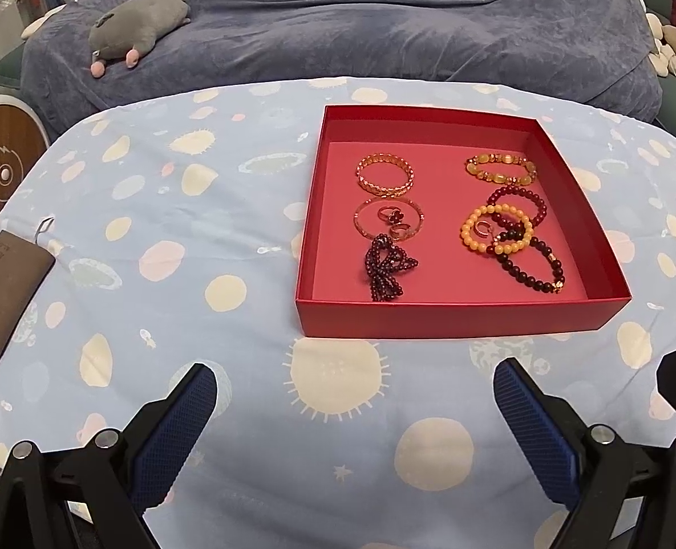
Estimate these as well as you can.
Locate the worktop and estimate the distance from the camera (cm). (169, 211), 32.7 cm
Pixel (622, 252) vs the red tray at (457, 318): is the first one nearer the camera? no
pixel (160, 421) or pixel (364, 188) nearer to camera pixel (160, 421)
Need depth of pixel (110, 122) from the camera. Answer in cm. Leave out the unit. 46.9
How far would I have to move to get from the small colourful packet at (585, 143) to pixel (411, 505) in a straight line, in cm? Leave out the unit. not found
